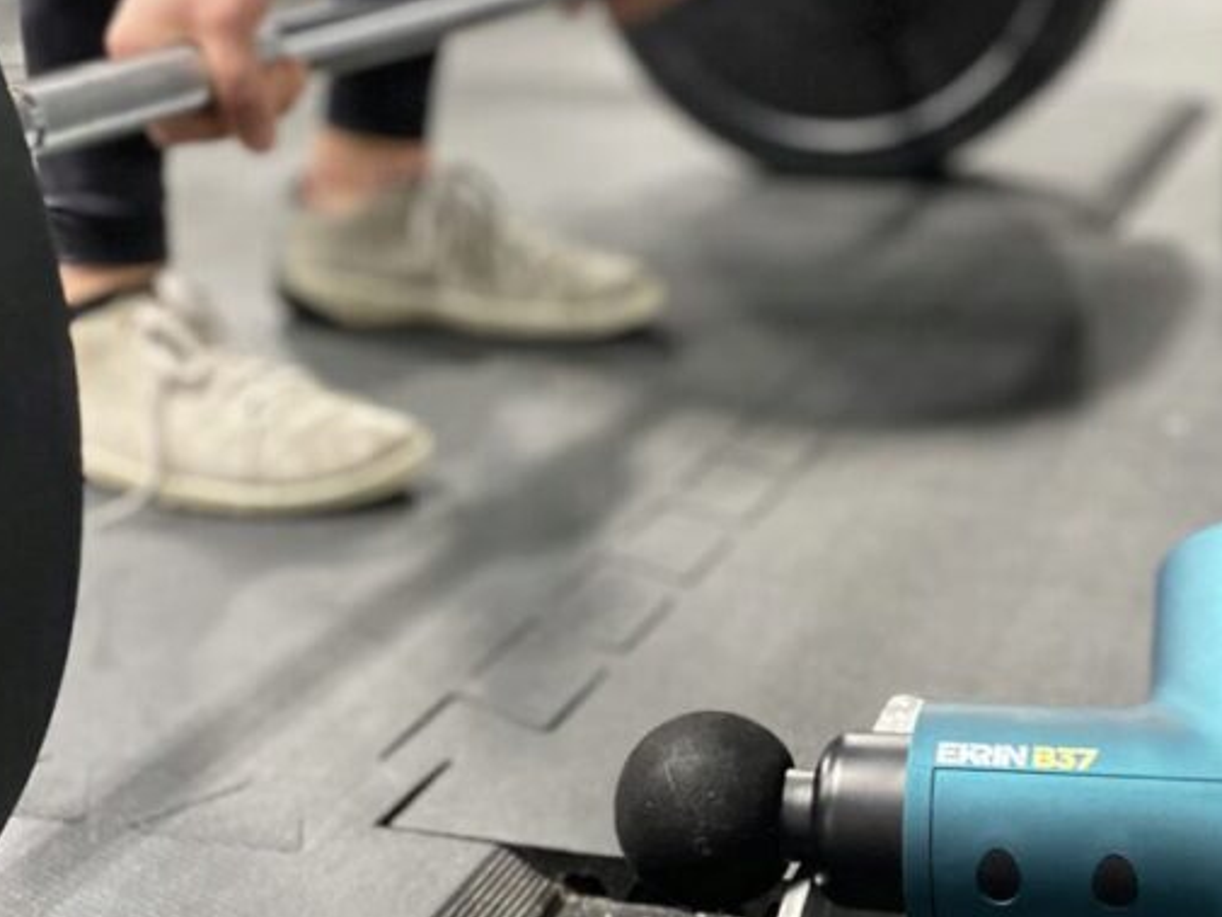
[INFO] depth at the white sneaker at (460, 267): 7 ft
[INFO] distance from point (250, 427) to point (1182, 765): 3 ft
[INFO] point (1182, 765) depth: 4 ft
